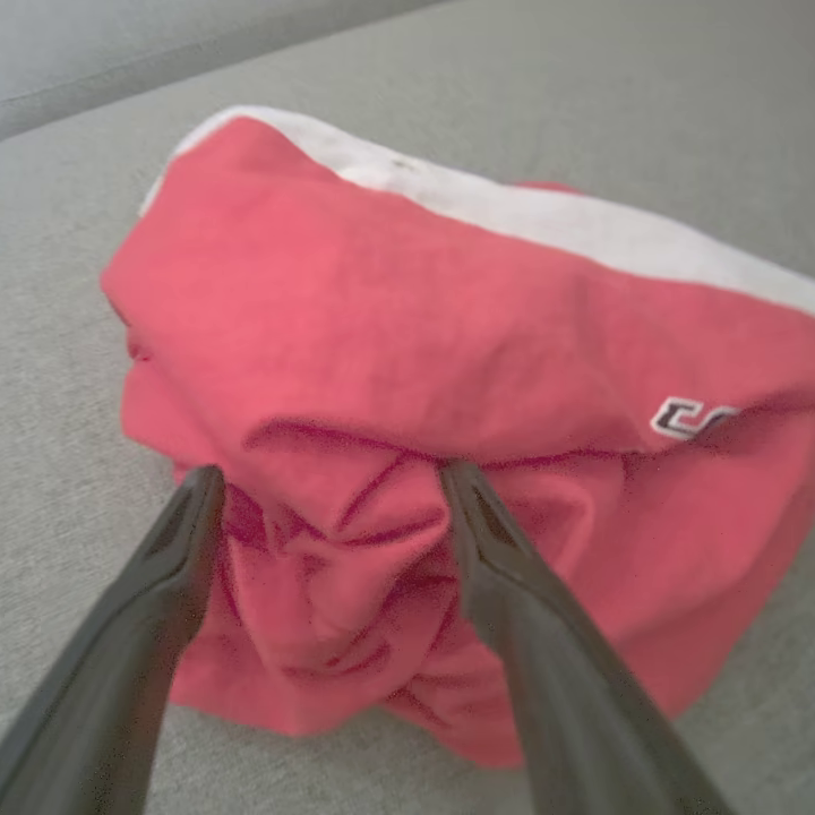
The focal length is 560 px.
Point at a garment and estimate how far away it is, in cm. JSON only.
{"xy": [465, 328], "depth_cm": 11.2}
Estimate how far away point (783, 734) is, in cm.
13.5
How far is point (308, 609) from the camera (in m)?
0.106
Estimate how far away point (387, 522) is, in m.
0.097
